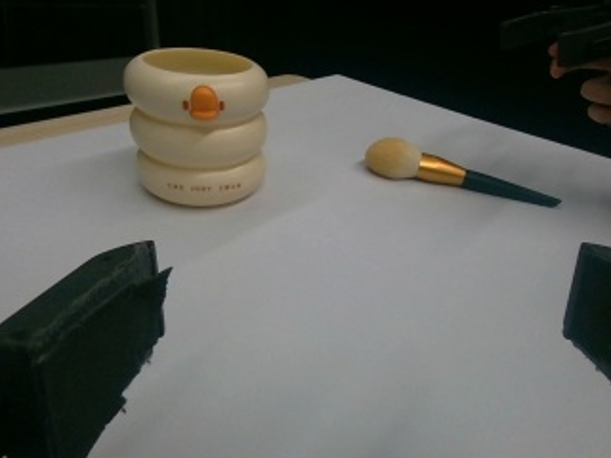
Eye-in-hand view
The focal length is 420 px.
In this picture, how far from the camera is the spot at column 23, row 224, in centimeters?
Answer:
Somewhere near 28.7 centimeters.
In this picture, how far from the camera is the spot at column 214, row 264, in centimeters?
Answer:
The depth is 27.4 centimeters.
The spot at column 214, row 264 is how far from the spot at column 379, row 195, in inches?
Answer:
6.7 inches
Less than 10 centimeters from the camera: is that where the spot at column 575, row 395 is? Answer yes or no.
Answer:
no
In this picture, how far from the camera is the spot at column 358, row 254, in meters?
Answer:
I'd estimate 0.299 meters.
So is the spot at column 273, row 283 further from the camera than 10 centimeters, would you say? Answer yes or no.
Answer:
yes
